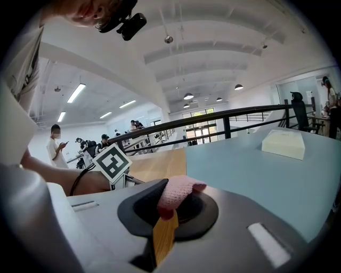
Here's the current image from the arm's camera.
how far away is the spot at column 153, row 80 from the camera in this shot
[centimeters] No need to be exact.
Approx. 364 centimeters.
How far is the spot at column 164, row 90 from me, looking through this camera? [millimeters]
Approx. 5342 millimeters.
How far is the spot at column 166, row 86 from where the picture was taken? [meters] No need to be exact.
Approx. 4.89 meters.
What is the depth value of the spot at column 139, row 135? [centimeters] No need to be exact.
Approx. 100 centimeters.
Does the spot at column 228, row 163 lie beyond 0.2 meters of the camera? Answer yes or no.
Yes.
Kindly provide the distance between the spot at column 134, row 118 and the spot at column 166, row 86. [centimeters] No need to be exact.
Approx. 325 centimeters.
